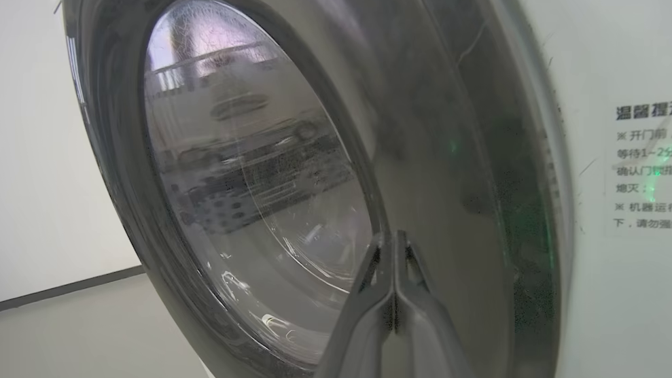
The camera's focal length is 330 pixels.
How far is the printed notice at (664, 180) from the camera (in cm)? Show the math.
Physical span ≈ 4.9 cm
Edge pixels: (664, 100), (664, 233)
Span in the image = 233 - 100 = 133 px
Distance = focal length × physical span / span in the image = 330 × 4.9 / 133 = 12.2 cm
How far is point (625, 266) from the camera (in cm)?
14.0
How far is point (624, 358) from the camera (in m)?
0.152
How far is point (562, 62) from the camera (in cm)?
13.4
